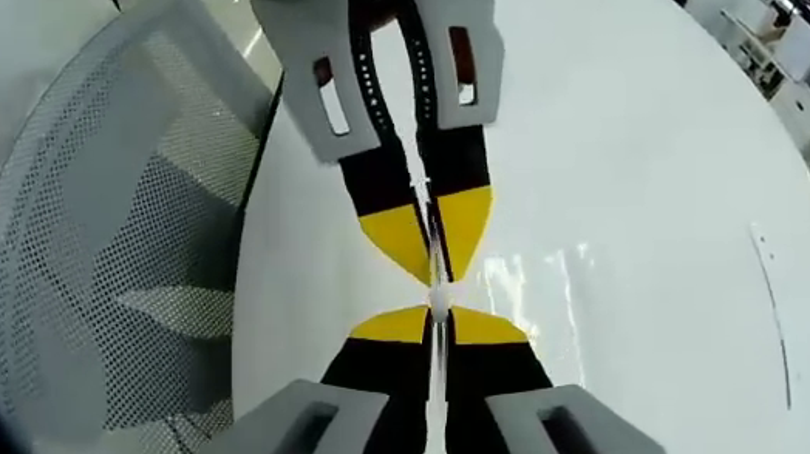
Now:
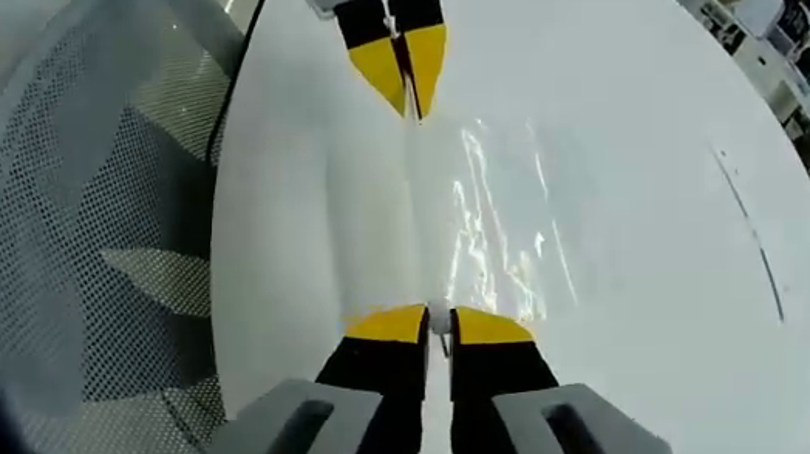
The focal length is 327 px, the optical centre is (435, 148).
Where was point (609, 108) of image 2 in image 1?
[652, 196]
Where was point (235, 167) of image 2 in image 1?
[254, 255]
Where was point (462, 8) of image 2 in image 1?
[507, 70]
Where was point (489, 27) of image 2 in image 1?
[534, 95]
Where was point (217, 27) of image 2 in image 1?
[240, 79]
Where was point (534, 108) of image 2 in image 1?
[575, 202]
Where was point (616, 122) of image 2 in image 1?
[656, 213]
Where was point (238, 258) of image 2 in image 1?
[256, 352]
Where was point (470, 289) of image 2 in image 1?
hidden
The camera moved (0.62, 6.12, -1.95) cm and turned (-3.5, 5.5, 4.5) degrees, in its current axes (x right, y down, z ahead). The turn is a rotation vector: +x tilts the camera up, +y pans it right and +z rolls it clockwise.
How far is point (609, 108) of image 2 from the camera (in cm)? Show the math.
Same point in image 1: (652, 196)
Lens distortion: too large to triangulate
Estimated depth ≈ 33.6 cm
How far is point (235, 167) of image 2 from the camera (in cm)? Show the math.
Same point in image 1: (254, 255)
Lens distortion: too large to triangulate
Estimated depth ≈ 21.1 cm
